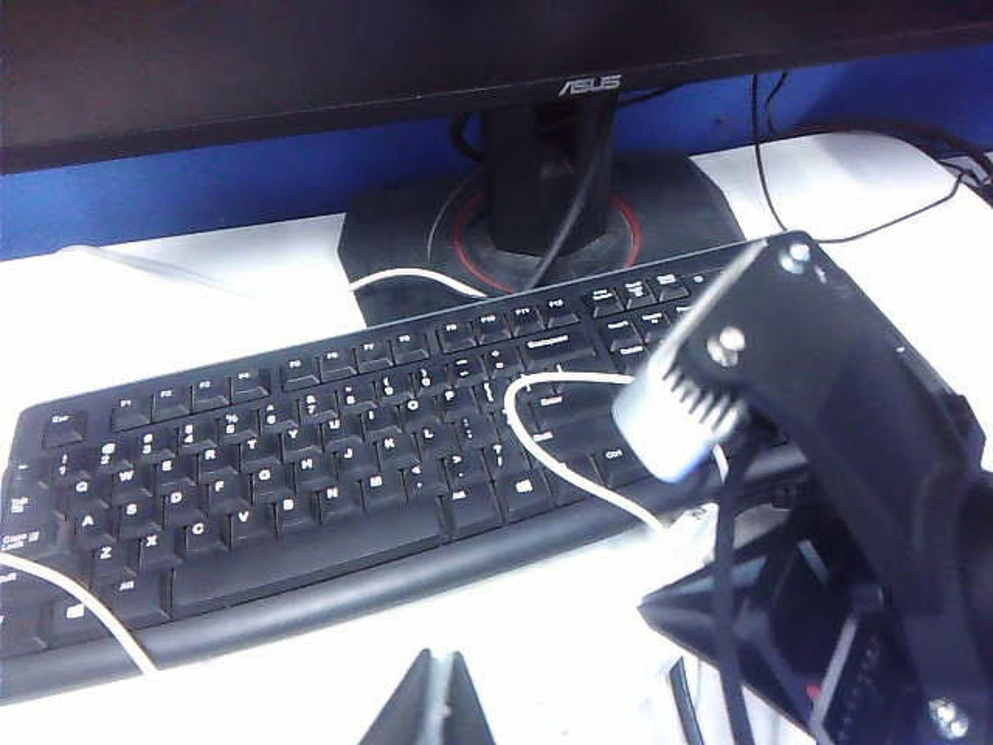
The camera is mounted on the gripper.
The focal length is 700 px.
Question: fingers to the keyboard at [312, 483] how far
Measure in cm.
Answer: About 23.3 cm.

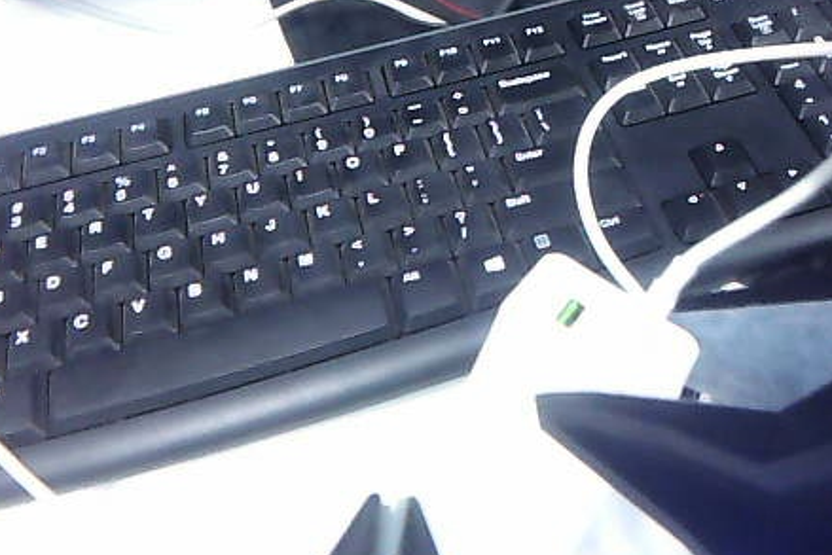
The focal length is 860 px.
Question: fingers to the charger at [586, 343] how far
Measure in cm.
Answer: About 11.5 cm.

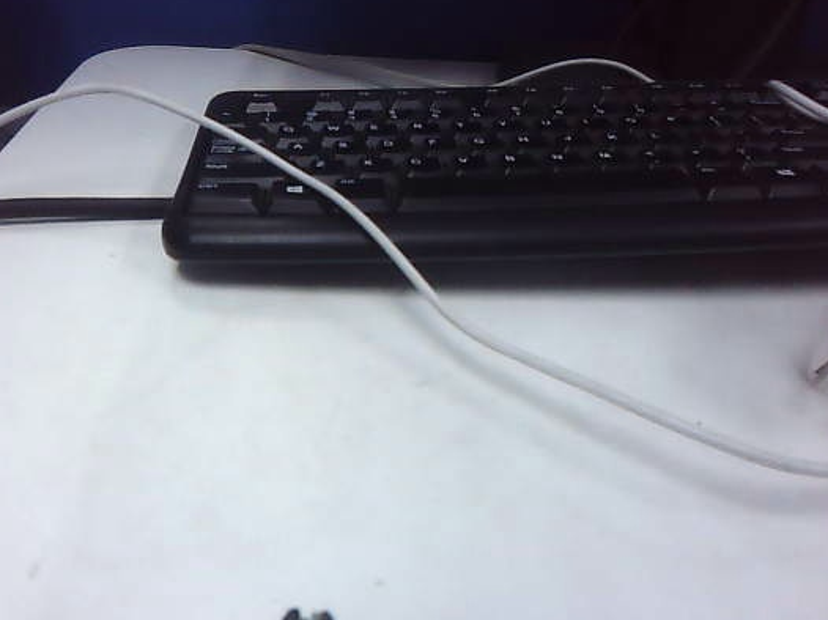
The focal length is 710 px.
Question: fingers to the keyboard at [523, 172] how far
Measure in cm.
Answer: About 20.5 cm.

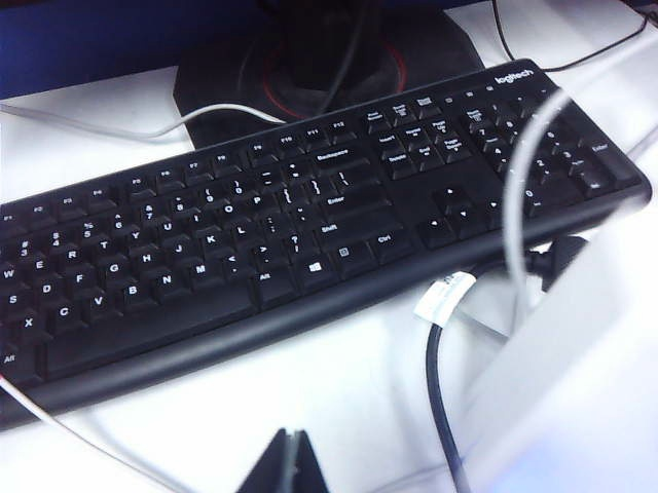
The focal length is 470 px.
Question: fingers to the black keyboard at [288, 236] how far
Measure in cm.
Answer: About 18.7 cm.

